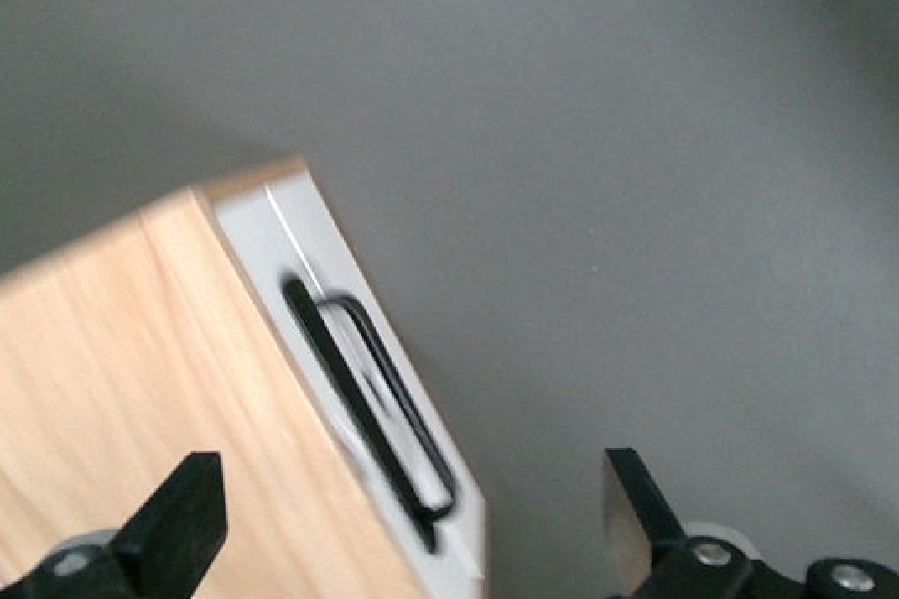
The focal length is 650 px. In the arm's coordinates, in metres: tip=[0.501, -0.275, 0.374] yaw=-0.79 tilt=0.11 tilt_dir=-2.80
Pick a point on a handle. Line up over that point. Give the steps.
Handle: pixel (400, 391)
Going straight down, the gripper lands at: (465, 235)
Offset right in the picture ≈ -0.041 m
Offset up in the picture ≈ -0.083 m
Picture right, in the arm's axes = (cos(yaw), sin(yaw)) = (cos(-0.79), sin(-0.79)) = (0.704, -0.710)
Picture up, in the arm's axes = (-sin(yaw), cos(yaw)) = (0.710, 0.704)
Move = offset right × picture right + offset up × picture up = -0.041 × (0.704, -0.710) + (-0.083) × (0.710, 0.704) = (-0.088, -0.029) m
New position = tip + move = (0.501, -0.275) + (-0.088, -0.029) = (0.413, -0.304) m
Distance to move = √((-0.088)² + (-0.029)²) = 0.093 m
Lined up to begin with (within 0.02 m)? 0.093 ≥ 0.02, so no
